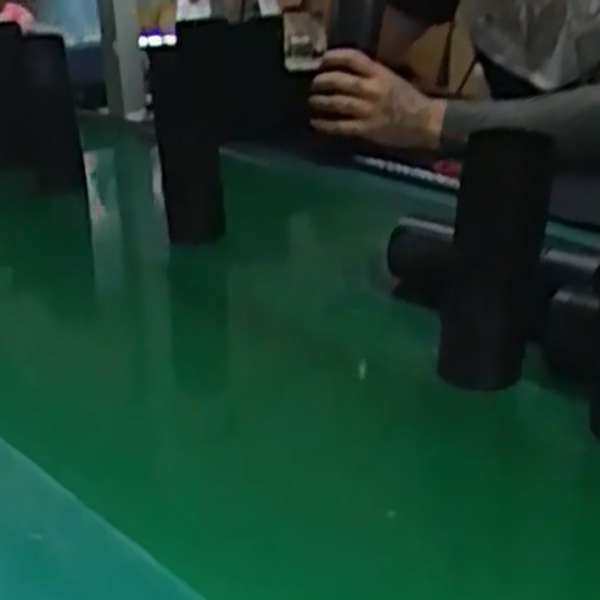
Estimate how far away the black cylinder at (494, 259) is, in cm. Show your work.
Edges: (516, 130), (476, 390)
True span ≈ 17.2 cm
Span in pixels = sqrt((516 - 476)^2 + (390 - 130)^2) = 263 px
Focal length ≈ 970 px
Depth = focal length * true span / span in pixels = 970 * 17.2 / 263 = 63.4 cm
